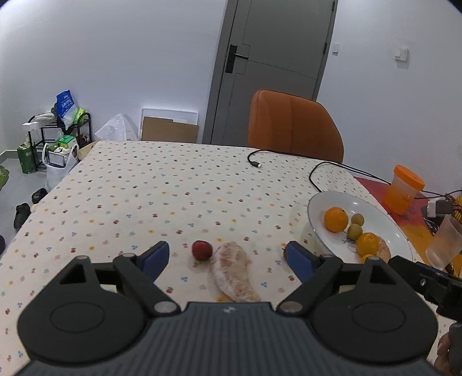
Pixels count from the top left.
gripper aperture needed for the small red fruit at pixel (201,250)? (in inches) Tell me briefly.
Somewhere near 0.9 in.
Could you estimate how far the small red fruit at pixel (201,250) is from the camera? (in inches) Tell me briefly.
The small red fruit at pixel (201,250) sits about 9.0 in away.
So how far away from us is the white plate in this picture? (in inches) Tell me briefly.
12.9 in.
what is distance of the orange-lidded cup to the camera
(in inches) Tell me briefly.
Estimated at 15.9 in.
